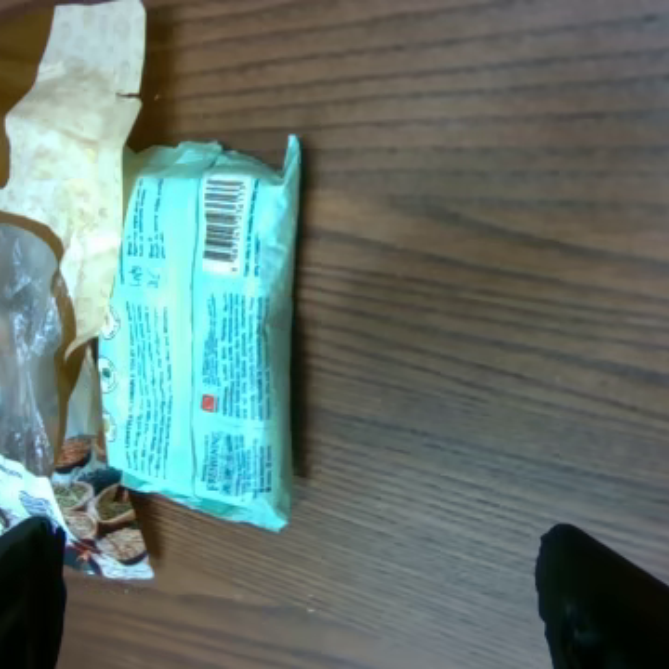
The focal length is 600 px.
TCP lateral offset to the mint-green packet at pixel (199,335): Left by 3.8cm
fingertips to the mint-green packet at pixel (199,335) along approach axis: 10.2cm
